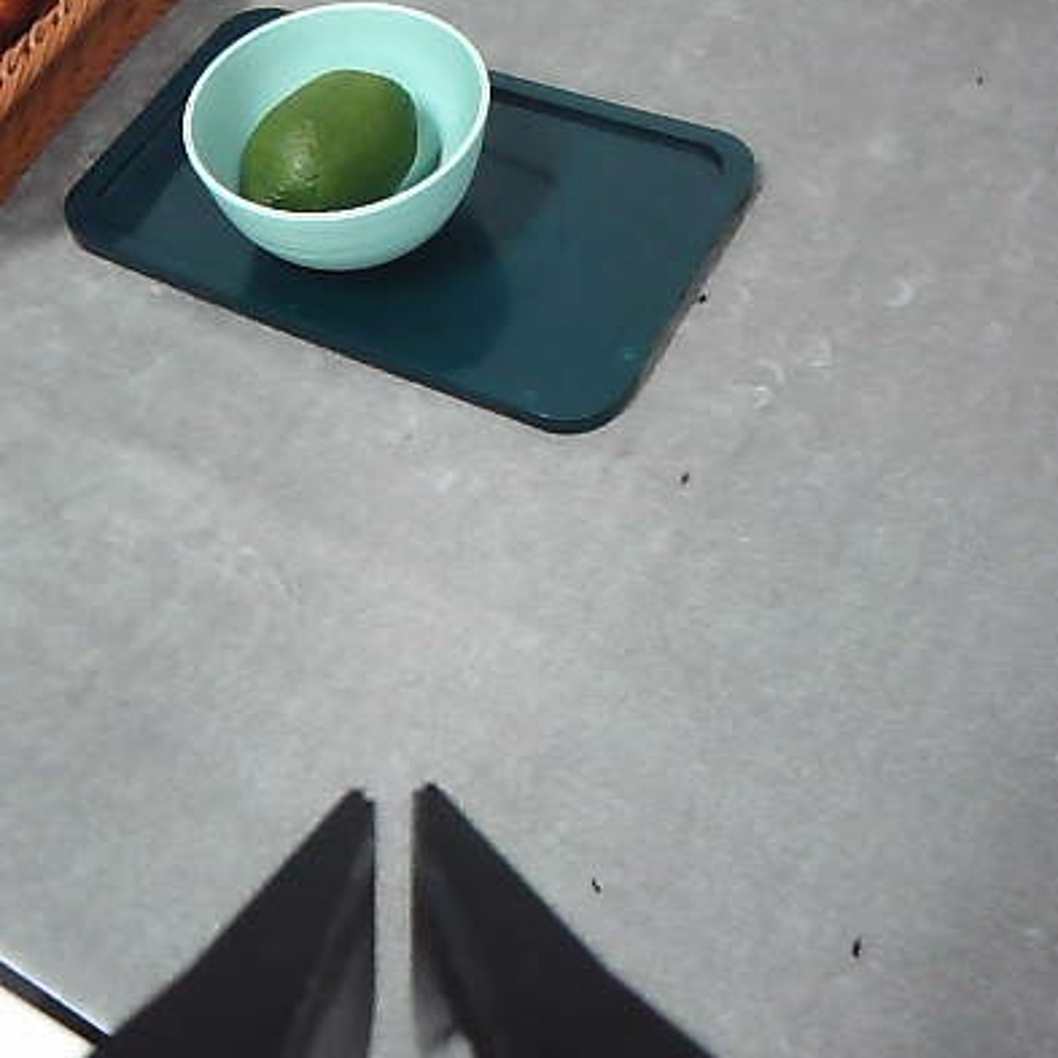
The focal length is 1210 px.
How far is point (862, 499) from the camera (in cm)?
42.8
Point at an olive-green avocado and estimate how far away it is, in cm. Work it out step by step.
Position in the image: (332, 141)
Edge pixels: (249, 141), (415, 141)
Span in pixels = 415 - 249 = 166 px
Physical span ≈ 6.5 cm
Depth = focal length · physical span / span in pixels = 1210 · 6.5 / 166 = 47.4 cm
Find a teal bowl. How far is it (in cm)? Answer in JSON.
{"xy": [424, 63], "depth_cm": 49.6}
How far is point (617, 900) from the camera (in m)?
0.367
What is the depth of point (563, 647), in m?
0.412
